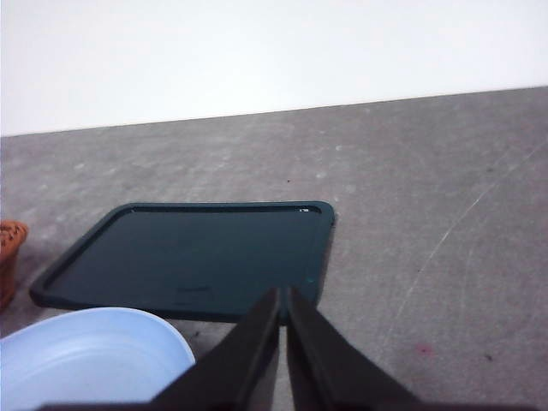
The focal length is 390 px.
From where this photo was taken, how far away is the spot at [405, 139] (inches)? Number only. 21.1
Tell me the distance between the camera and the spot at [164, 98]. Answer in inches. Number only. 30.1
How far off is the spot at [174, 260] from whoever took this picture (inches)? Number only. 14.0
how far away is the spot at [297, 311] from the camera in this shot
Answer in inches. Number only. 4.1
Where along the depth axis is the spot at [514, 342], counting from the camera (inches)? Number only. 9.6
